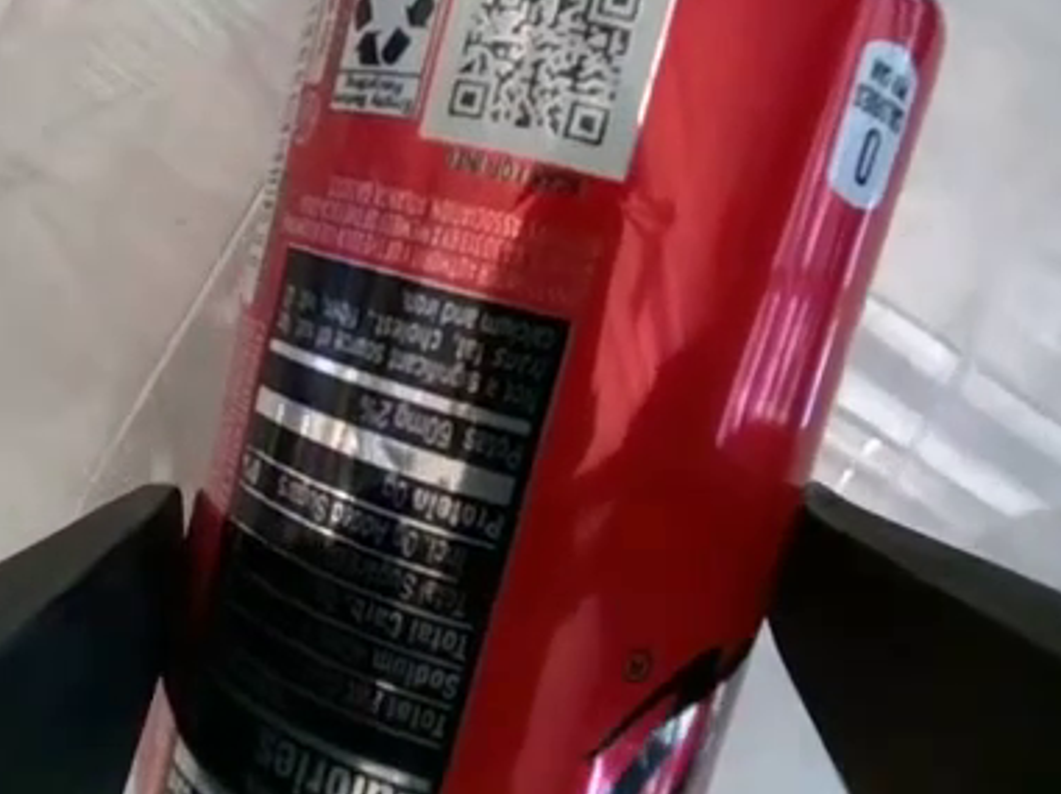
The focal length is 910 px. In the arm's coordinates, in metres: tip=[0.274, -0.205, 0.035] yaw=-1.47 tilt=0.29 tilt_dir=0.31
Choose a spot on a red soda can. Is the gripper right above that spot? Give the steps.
Red soda can: at (538, 357)
Going straight down, the gripper lands at: (485, 532)
Error right in the picture: about 0.003 m
Error up in the picture: about 0.023 m
Picture right, in the arm's axes = (cos(yaw), sin(yaw)) = (cos(-1.47), sin(-1.47)) = (0.101, -0.995)
Picture up, in the arm's axes = (-sin(yaw), cos(yaw)) = (0.995, 0.101)
Move = error right * picture right + error up * picture up = 0.003 * (0.101, -0.995) + 0.023 * (0.995, 0.101) = (0.023, -0.001) m
New position = tip + move = (0.274, -0.205) + (0.023, -0.001) = (0.297, -0.206) m
Length of the move = sqrt(0.023^2 + (-0.001)^2) = 0.023 m
Lined up (within 0.02 m)? 0.023 >= 0.02, so no
